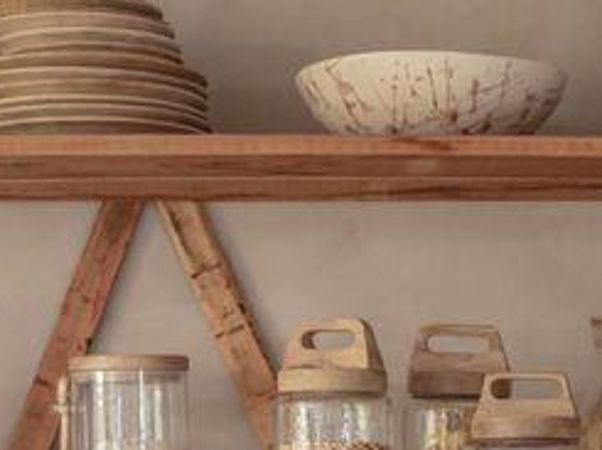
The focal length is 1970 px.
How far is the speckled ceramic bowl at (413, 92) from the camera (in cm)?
220.7
